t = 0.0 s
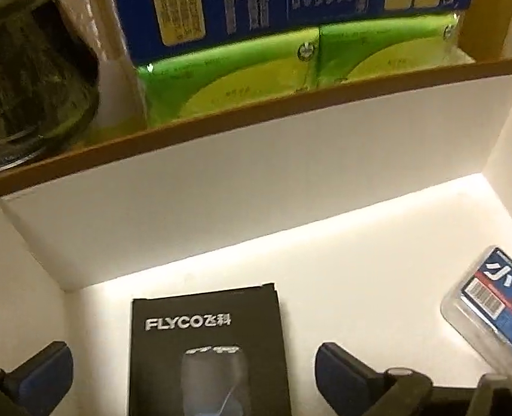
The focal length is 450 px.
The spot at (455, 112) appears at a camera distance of 267 mm.
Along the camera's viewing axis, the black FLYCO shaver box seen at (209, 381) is 202 mm out.
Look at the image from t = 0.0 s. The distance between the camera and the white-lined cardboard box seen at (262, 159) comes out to 243 mm.
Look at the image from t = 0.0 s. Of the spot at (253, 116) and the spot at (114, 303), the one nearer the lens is the spot at (253, 116).
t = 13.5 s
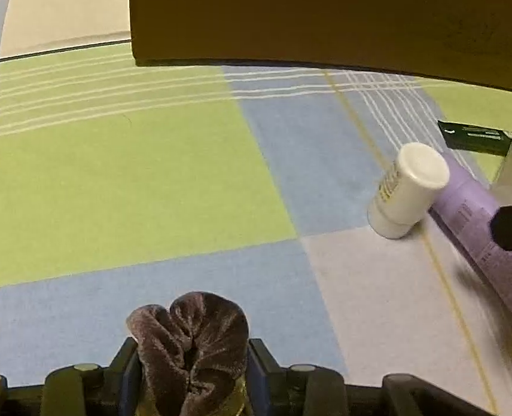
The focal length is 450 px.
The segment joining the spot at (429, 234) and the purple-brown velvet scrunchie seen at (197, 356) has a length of 155 mm.
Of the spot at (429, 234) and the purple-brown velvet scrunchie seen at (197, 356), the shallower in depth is the purple-brown velvet scrunchie seen at (197, 356).
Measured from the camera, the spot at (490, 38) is 286 mm away.
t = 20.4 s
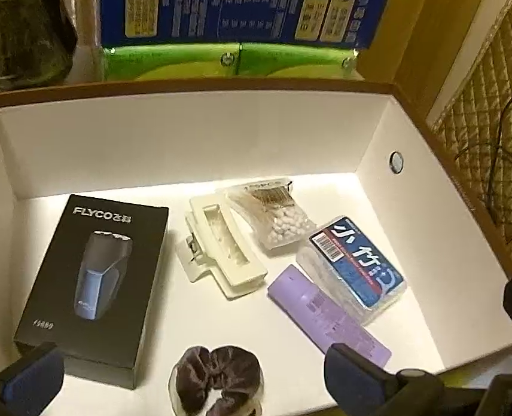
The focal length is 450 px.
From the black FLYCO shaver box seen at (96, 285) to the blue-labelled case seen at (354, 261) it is 199 mm.
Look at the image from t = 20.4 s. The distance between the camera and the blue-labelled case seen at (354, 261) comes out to 353 mm.
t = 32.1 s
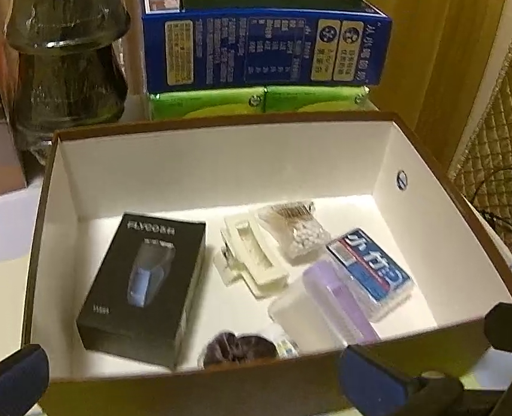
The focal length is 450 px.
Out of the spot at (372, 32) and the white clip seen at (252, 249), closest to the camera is the white clip seen at (252, 249).
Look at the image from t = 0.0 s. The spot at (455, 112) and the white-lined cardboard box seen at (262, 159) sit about 134 mm from each other.
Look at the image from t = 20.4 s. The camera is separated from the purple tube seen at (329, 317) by 324 mm.
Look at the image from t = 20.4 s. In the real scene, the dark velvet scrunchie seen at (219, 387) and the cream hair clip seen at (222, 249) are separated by 111 mm, point to point.
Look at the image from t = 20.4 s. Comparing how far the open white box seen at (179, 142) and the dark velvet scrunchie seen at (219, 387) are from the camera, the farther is the open white box.
